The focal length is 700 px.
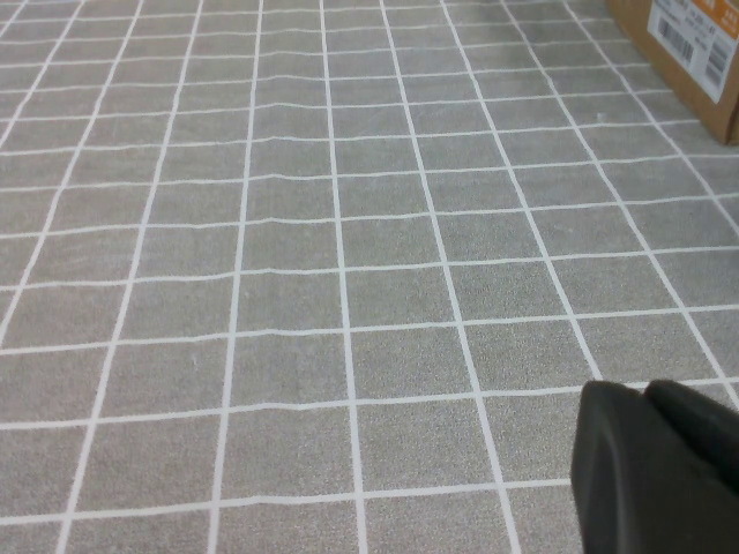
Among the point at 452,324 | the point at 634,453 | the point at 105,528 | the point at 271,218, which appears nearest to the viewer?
the point at 634,453

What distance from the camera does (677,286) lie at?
12.52 inches

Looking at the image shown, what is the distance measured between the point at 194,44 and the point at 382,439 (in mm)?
385

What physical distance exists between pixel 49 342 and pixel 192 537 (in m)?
0.118

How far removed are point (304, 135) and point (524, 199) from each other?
14.0 cm

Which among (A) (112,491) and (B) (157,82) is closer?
(A) (112,491)

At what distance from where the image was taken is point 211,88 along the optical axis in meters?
0.473

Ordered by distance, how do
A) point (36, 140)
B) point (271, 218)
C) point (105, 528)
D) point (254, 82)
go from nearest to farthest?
point (105, 528) < point (271, 218) < point (36, 140) < point (254, 82)

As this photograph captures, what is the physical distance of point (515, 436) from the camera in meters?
0.258

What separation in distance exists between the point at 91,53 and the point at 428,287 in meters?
0.347

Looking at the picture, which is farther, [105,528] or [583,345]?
[583,345]

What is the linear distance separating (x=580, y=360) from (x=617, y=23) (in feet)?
1.189

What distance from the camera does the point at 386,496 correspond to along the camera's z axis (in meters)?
0.240

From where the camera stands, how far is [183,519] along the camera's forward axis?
0.235 meters

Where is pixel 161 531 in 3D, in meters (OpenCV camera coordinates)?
(-0.067, 0.079, 0.232)

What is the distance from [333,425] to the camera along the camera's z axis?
263mm

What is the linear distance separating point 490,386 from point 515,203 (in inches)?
5.04

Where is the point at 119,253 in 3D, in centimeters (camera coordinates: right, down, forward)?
(-11.9, -1.9, 34.2)

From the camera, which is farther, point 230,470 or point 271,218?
point 271,218

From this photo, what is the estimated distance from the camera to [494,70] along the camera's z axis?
48.7 centimetres

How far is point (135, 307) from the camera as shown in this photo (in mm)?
313

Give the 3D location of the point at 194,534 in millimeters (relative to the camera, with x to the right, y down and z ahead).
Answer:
(-56, 79, 231)

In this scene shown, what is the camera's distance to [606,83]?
46.9 cm
